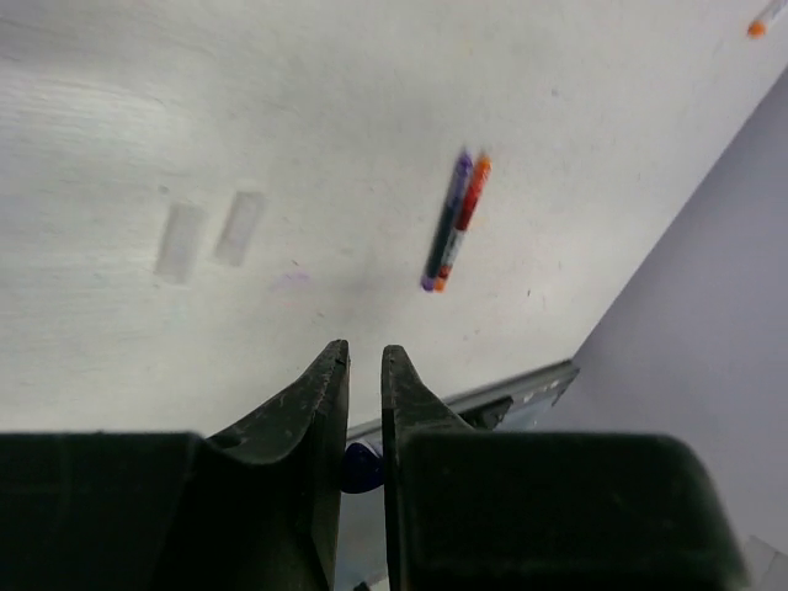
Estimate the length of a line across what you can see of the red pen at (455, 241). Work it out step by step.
True size ≈ 11.5 cm
Endpoints: (438, 291), (487, 155)
Size in the image = sqrt((487 - 438)^2 + (291 - 155)^2) = 145 px
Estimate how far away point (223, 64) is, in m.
0.20
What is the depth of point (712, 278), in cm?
67.0
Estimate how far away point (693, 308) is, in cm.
69.2
